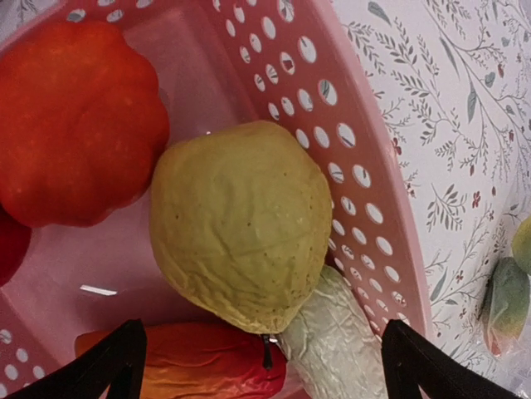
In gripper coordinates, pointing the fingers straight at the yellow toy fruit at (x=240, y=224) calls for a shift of 7 millimeters left and 46 millimeters up.
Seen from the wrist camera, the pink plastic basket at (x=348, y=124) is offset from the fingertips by 26 millimeters right.
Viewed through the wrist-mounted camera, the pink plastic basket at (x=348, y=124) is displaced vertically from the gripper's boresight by 71 millimeters up.
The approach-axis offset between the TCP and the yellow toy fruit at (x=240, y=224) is 5 millimeters.
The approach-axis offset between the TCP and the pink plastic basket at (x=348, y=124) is 21 millimeters.
